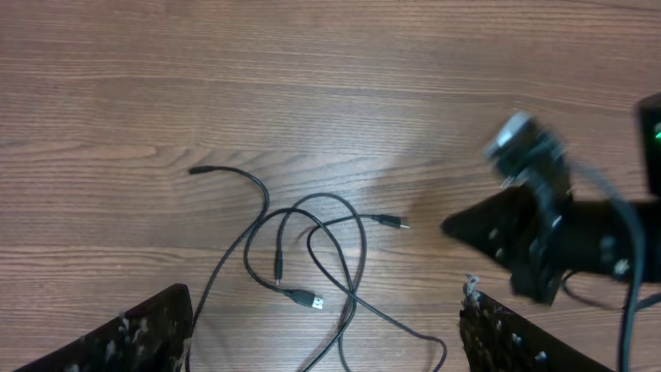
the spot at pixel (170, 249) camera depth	405 mm
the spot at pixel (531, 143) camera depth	234 mm
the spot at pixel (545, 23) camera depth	504 mm
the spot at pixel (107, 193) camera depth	400 mm
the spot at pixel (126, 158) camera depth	406 mm
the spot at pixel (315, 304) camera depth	416 mm
